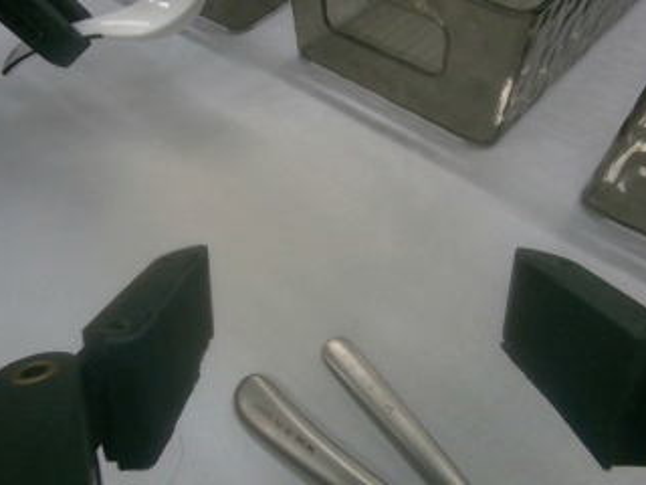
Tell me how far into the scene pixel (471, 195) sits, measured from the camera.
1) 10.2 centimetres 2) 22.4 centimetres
2

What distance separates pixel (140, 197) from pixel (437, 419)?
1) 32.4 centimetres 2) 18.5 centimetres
2

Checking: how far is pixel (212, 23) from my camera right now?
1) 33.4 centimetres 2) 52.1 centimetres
1

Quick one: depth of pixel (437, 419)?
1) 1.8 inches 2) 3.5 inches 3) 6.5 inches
3

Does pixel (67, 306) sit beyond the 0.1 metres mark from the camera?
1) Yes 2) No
1

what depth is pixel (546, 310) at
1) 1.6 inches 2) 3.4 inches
2

